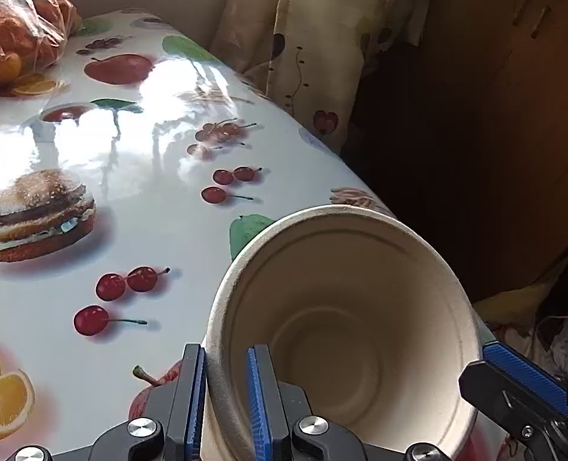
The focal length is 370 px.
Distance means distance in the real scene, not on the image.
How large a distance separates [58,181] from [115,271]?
9.4 centimetres

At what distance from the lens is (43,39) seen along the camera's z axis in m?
0.302

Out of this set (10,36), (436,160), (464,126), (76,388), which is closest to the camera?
(76,388)

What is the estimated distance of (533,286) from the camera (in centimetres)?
79.4

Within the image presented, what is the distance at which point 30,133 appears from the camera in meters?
0.257

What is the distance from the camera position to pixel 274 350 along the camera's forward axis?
16.2cm

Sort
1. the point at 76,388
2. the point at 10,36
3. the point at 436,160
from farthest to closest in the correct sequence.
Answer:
the point at 436,160 > the point at 10,36 > the point at 76,388

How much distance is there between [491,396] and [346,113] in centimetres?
53.3

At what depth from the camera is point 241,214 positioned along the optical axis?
279mm

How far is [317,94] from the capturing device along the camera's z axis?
565mm

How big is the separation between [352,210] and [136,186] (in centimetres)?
17.0

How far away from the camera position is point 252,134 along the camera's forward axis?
0.353 m

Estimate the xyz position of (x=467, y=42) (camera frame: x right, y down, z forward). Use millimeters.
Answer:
(479, -476, 757)

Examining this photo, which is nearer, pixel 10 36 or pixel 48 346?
pixel 48 346

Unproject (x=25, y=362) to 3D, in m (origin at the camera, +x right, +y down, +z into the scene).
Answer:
(-0.133, 0.068, 0.147)

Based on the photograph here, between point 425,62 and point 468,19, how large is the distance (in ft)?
0.586

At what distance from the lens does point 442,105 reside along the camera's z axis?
2.809ft

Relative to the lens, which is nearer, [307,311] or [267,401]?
[267,401]

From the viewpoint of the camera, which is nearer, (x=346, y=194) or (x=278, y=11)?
(x=346, y=194)

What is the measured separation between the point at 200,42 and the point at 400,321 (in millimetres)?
733

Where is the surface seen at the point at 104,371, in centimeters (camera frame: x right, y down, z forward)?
(-9.2, 7.3, 16.5)

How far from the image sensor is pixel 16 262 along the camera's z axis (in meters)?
0.181

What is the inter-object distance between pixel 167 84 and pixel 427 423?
39.2 cm
